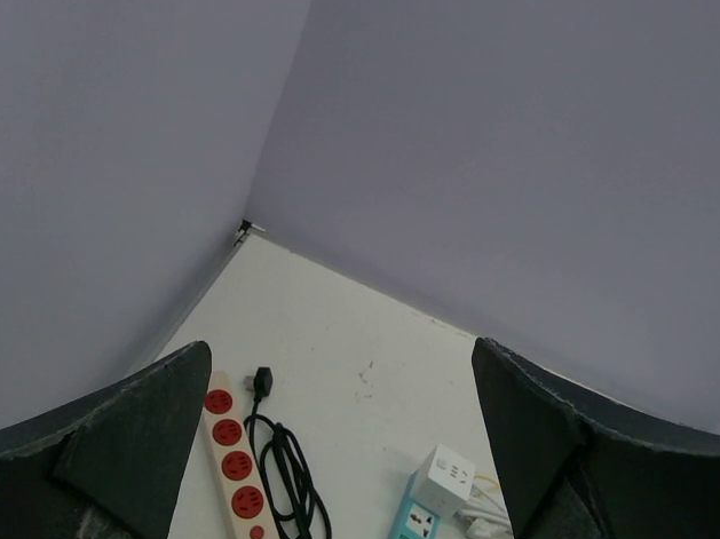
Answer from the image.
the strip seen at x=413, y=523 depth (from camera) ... 566 mm.
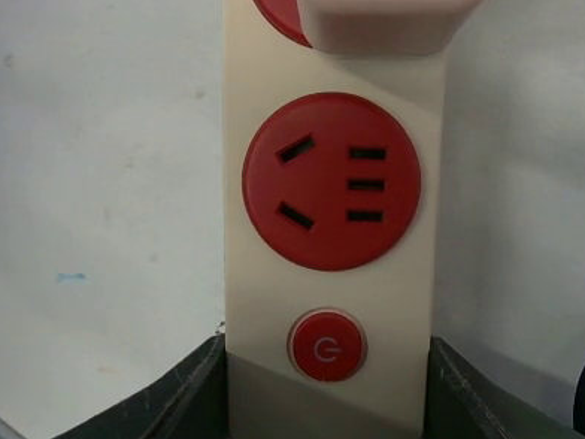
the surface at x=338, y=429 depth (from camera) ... 135 mm.
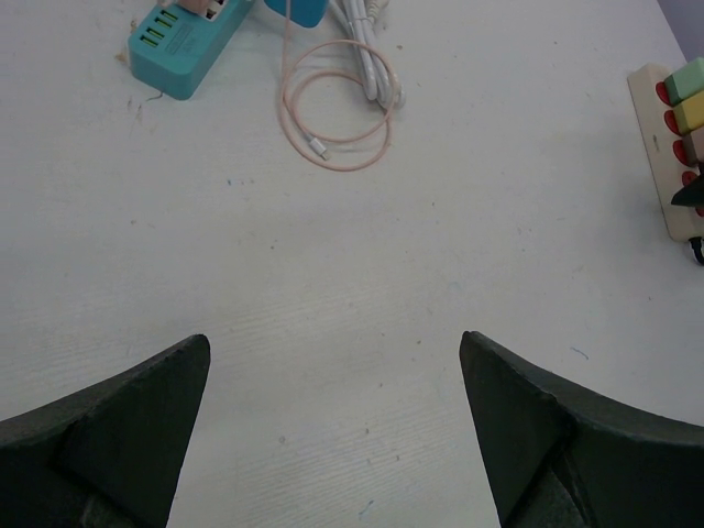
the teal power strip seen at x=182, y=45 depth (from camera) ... 329 mm.
